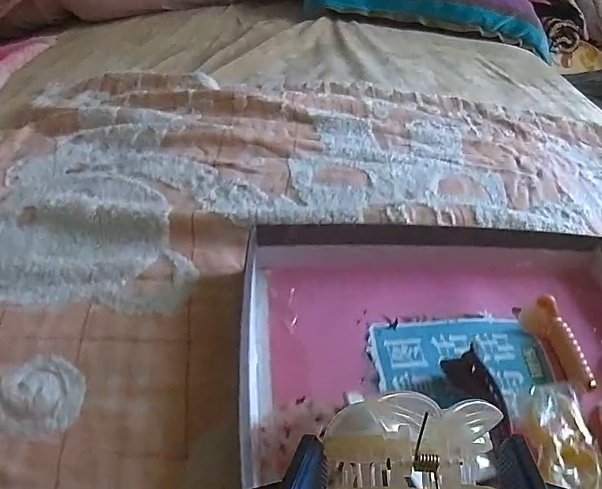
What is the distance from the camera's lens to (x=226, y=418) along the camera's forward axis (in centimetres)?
26.4

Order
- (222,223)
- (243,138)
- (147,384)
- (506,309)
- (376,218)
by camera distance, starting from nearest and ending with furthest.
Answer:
(147,384) → (506,309) → (222,223) → (376,218) → (243,138)

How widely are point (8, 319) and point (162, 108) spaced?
0.336m

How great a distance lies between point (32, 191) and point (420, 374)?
40.9cm

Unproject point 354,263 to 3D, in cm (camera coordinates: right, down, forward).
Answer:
(4.0, 1.4, 36.8)

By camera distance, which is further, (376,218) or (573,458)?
(376,218)

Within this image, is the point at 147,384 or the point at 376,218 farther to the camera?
the point at 376,218

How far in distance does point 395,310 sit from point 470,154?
0.962 feet

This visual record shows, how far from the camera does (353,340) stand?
315mm

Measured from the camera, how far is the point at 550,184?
51.2cm

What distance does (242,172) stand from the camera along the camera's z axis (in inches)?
18.57

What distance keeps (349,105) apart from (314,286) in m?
0.336

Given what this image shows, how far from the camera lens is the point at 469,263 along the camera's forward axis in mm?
375

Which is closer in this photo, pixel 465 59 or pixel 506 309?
pixel 506 309

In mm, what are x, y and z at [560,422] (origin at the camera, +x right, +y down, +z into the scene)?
(149, 101, 241)

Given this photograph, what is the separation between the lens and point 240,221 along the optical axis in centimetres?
38.9

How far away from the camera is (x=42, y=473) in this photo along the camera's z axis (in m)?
0.228

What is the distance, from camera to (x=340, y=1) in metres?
1.019

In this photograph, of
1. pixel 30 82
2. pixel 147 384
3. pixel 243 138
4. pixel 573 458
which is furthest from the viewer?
pixel 30 82

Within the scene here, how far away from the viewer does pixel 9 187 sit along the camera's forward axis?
17.91 inches

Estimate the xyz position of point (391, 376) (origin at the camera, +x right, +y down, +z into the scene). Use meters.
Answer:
(0.055, 0.081, 0.288)

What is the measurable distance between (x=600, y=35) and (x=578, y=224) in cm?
136.9

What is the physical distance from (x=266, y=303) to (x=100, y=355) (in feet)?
0.395
